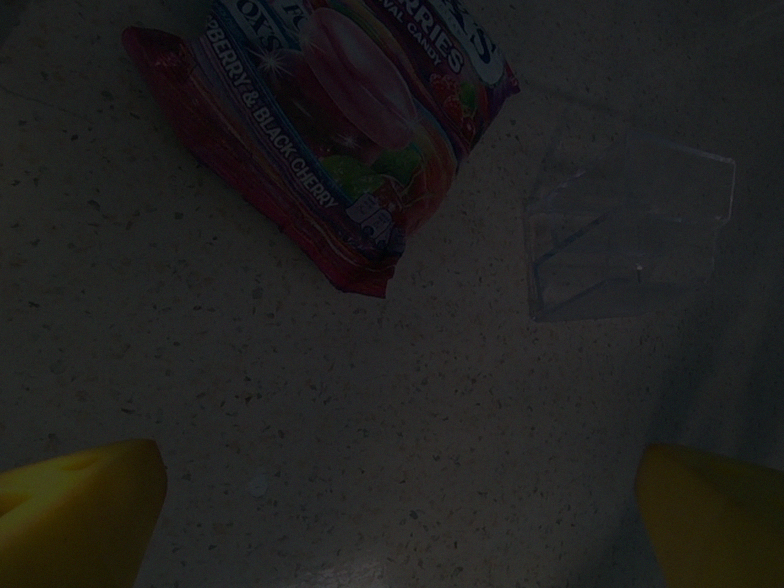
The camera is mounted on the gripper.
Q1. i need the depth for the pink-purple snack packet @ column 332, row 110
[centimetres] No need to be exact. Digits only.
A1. 16

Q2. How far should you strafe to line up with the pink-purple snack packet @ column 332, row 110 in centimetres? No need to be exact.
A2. left 2

